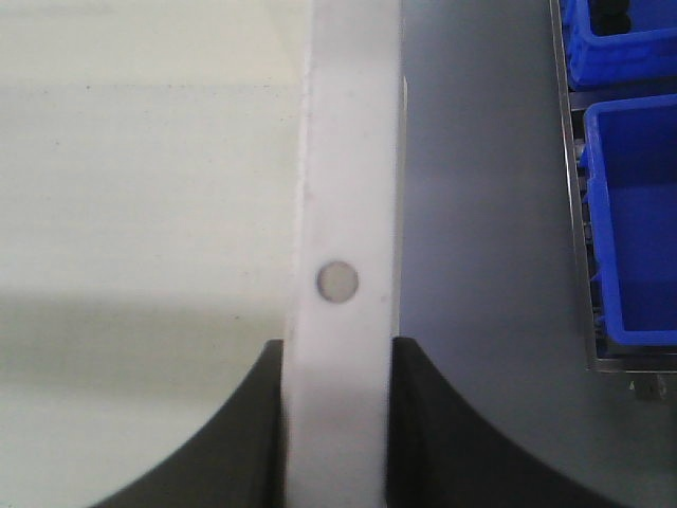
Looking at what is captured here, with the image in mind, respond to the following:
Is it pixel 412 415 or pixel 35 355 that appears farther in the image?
pixel 35 355

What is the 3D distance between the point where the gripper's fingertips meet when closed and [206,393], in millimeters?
229

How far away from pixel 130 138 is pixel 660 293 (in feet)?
2.844

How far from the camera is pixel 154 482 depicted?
0.216 feet

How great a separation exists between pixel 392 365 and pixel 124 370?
0.312 meters

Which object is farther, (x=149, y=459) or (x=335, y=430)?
(x=149, y=459)

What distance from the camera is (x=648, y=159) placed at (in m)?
0.890

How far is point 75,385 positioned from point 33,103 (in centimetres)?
30.8

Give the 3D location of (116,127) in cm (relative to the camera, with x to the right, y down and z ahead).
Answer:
(-20.2, -10.0, 48.2)

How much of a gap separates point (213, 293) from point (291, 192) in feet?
0.304

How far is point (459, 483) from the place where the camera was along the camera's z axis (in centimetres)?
7.0

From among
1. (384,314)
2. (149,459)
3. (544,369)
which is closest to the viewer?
(384,314)

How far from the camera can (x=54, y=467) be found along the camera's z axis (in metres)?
0.333

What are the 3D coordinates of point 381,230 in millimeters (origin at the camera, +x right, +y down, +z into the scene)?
(7, -1, 82)

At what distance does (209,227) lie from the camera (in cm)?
40.3

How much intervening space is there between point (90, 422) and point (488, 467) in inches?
13.65

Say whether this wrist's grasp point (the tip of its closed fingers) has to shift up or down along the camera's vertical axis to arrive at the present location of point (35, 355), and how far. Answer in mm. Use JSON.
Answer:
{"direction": "down", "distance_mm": 62}

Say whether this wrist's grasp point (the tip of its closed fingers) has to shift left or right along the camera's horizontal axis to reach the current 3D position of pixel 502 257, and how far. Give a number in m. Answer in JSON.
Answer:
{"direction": "right", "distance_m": 0.305}

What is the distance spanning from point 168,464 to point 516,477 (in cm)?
4.6

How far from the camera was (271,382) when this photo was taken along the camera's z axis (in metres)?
0.096

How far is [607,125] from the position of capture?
813 millimetres

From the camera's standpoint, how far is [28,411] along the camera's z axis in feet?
1.230

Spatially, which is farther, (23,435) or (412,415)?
(23,435)

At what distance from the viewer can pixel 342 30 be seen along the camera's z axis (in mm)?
89

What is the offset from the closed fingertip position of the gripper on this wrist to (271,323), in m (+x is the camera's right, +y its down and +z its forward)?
(-0.043, 0.026, 0.216)

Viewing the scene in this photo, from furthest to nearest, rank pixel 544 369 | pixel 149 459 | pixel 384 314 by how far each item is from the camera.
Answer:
pixel 544 369, pixel 149 459, pixel 384 314

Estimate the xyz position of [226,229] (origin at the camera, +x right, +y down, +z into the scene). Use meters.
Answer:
(-0.084, -0.006, 0.396)
